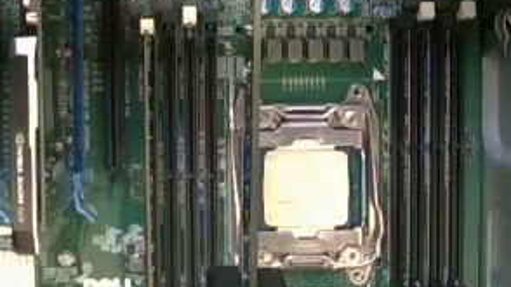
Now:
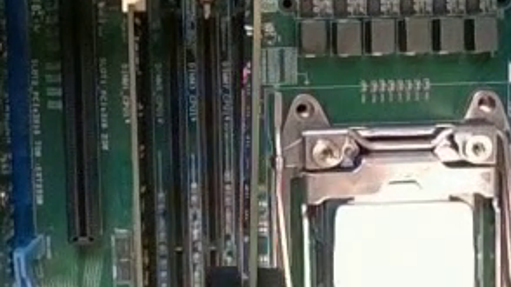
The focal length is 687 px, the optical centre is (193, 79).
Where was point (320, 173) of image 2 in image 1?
[256, 132]
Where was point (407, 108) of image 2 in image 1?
[311, 94]
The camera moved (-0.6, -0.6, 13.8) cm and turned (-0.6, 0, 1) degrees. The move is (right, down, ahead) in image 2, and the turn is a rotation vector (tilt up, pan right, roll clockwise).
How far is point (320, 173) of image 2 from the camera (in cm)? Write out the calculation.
Same point in image 1: (256, 132)
Lens distortion: small
Corrected for the turn = (256, 132) rotated by (0.6, 0, -1) degrees = (257, 124)
Disparity in x = 257 - 320 = -63 px
Pixels from centre = 257 - 193 = 64 px
Depth = (focal length · move right - pixels from centre · move ahead) / disparity = (687 · (-0.6) - 64 · 13.8) / (-63) = (-412.2 - 883.2) / (-63) = -1295.4 / (-63) = 20.6 cm
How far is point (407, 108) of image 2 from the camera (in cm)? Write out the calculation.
Same point in image 1: (311, 94)
Lens distortion: small
Corrected for the turn = (311, 94) rotated by (0.6, 0, -1) degrees = (311, 85)
Disparity in x = 311 - 407 = -96 px
Pixels from centre = 311 - 193 = 118 px
Depth = (focal length · move right - pixels from centre · move ahead) / disparity = (687 · (-0.6) - 118 · 13.8) / (-96) = (-412.2 - 1628.4) / (-96) = -2040.6 / (-96) = 21.3 cm
